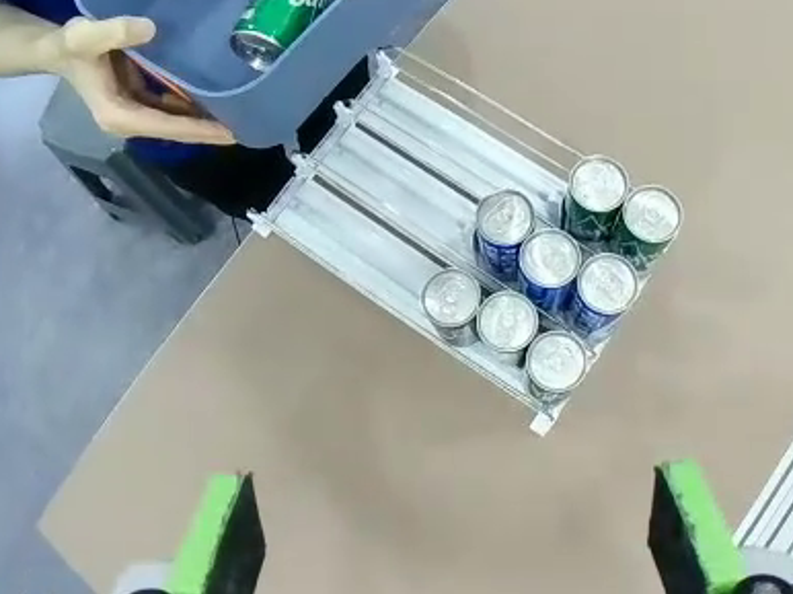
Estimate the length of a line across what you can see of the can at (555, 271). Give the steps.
Physical size ~ 4.8 cm
Opposite edges: (519, 262), (575, 277)
Size in pixels = sqrt((575 - 519)**2 + (277 - 262)**2) = 58 px
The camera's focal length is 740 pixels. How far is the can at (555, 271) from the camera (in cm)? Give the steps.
Depth = focal length * physical size / size in pixels = 740 * 4.8 / 58 = 61.2 cm
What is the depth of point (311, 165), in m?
0.794
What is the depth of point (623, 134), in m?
0.789
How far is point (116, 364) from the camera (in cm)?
168.0
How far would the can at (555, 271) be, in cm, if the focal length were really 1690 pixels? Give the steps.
Depth = focal length * physical size / size in pixels = 1690 * 4.8 / 58 = 139.9 cm
